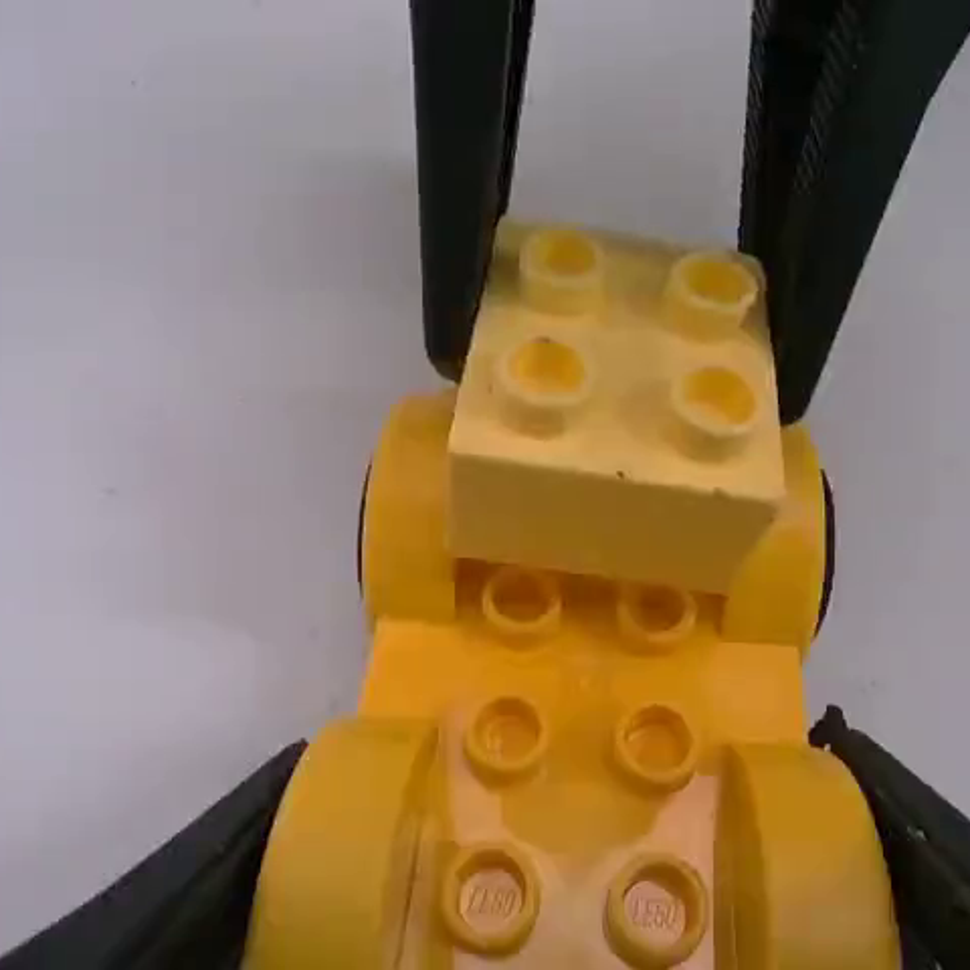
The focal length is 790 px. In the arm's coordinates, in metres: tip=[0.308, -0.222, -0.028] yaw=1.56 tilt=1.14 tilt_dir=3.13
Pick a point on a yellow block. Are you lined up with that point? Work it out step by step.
Yellow block: pixel (617, 433)
Spot straight below the gripper: (573, 779)
Gap right in the picture ≈ 0.004 m
Gap up in the picture ≈ 0.020 m
Picture right, in the arm's axes = (cos(yaw), sin(yaw)) = (cos(1.56), sin(1.56)) = (0.011, 1.000)
Picture up, in the arm's axes = (-sin(yaw), cos(yaw)) = (-1.000, 0.011)
Move = gap right × picture right + gap up × picture up = 0.004 × (0.011, 1.000) + 0.020 × (-1.000, 0.011) = (-0.020, 0.004) m
Target = tip + move = (0.308, -0.222) + (-0.020, 0.004) = (0.288, -0.218) m
Length of the move = √((-0.020)² + 0.004²) = 0.02040 m
Lined up (within 0.02 m)? 0.02040 ≥ 0.02, so no
